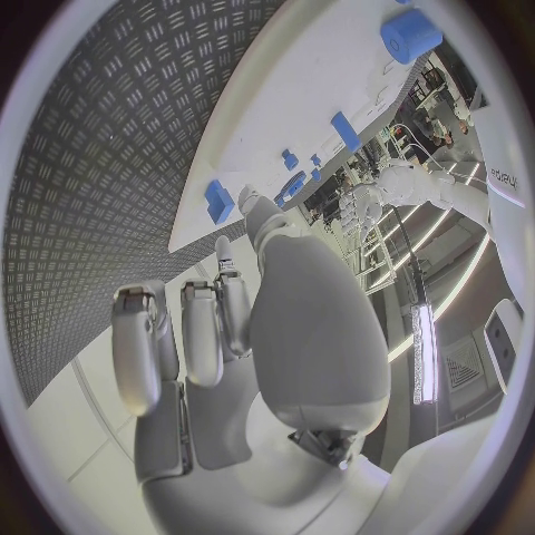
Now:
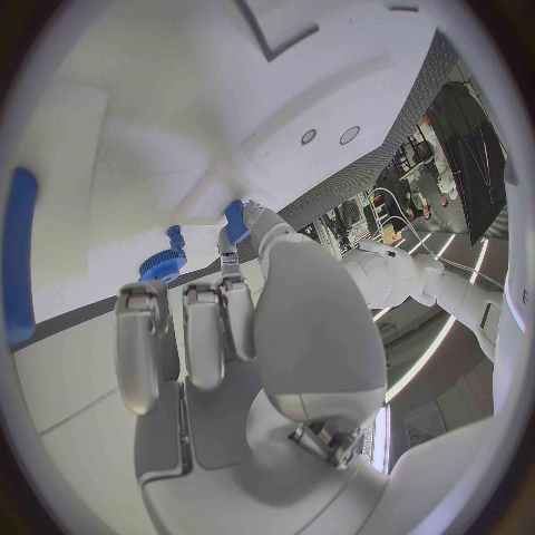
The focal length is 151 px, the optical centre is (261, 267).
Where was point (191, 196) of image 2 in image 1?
[329, 138]
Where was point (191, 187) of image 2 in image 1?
[331, 134]
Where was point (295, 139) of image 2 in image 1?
[364, 114]
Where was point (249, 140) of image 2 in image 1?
[353, 117]
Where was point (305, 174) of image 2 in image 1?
[360, 126]
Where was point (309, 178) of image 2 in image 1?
[360, 127]
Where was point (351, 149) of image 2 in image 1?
[381, 110]
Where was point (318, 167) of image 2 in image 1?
[366, 121]
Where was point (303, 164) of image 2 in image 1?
[362, 122]
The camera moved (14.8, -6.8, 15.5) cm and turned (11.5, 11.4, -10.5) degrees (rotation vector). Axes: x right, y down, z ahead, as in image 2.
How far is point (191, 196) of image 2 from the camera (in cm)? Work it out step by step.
Match in image 1: (329, 138)
Lens distortion: too large to triangulate
Depth by eye: about 10.1 cm
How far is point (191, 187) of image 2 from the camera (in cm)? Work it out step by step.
Match in image 1: (331, 134)
Lens distortion: too large to triangulate
Depth by eye: about 9.2 cm
